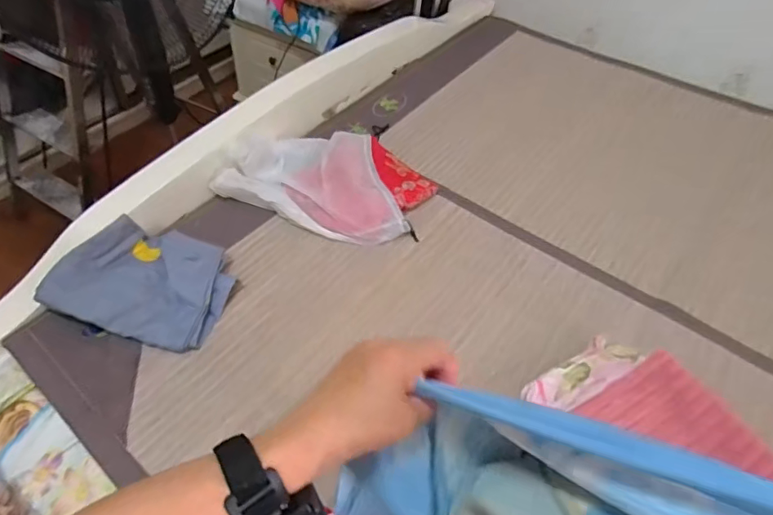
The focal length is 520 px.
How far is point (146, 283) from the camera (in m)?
0.797
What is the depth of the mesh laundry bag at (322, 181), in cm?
102.3
